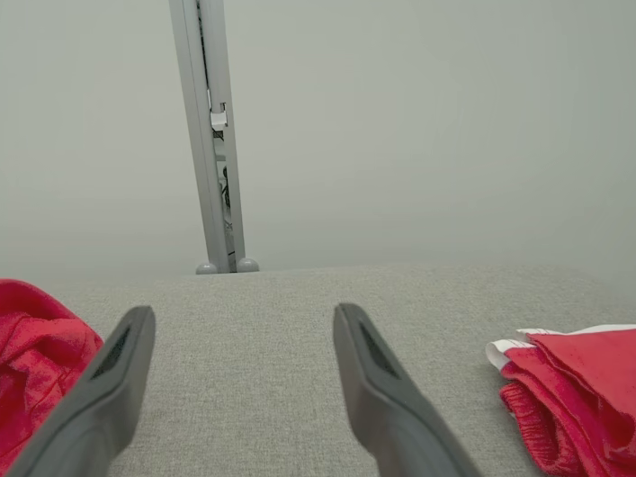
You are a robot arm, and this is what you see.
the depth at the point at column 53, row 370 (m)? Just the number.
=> 0.197
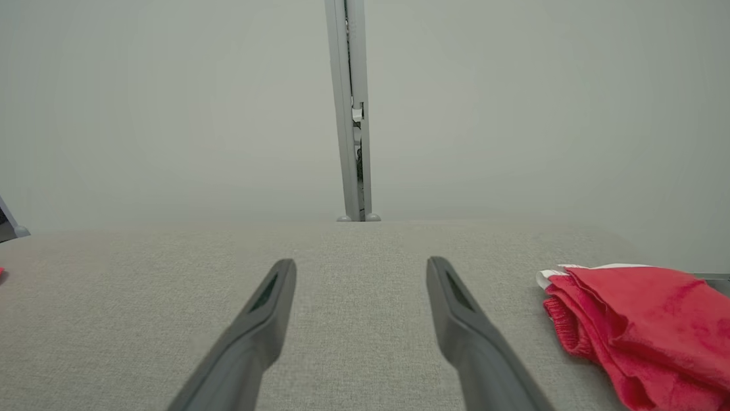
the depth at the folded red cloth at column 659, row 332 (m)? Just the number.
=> 0.221
